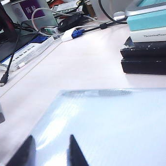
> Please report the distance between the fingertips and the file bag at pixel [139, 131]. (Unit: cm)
The distance from the fingertips to the file bag at pixel [139, 131] is 23.8cm.
